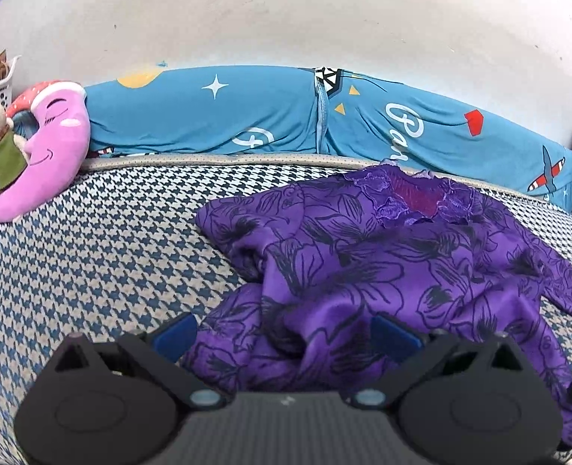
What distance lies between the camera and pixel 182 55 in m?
0.492

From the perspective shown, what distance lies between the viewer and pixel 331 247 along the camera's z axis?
27.5cm

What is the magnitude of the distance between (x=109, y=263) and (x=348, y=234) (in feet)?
0.920

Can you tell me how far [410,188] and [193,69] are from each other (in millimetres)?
456

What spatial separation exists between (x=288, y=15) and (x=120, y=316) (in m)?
0.592

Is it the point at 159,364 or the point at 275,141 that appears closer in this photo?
the point at 159,364

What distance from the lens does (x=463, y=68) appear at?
47.3 centimetres

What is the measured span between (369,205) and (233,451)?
1.087 feet

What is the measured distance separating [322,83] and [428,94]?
8.80 inches

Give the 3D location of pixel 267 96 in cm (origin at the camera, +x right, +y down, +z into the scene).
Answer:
(-3.4, -24.9, 46.9)

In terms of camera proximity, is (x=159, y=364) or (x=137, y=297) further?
(x=137, y=297)

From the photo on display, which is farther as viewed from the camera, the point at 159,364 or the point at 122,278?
the point at 122,278

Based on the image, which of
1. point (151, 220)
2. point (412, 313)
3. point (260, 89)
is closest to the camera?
point (412, 313)

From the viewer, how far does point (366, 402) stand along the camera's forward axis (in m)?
0.057

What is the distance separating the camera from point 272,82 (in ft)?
1.518

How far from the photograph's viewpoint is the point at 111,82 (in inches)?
18.15

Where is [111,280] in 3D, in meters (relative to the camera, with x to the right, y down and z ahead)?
(-0.193, 0.050, 0.263)

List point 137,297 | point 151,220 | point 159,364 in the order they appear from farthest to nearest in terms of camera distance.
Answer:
point 151,220 → point 137,297 → point 159,364

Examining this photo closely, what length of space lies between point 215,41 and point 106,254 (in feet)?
1.554

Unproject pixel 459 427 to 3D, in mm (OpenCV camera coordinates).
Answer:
(38, 42, 41)

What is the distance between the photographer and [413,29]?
441mm

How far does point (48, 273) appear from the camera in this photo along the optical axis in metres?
0.255

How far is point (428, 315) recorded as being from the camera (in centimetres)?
16.6
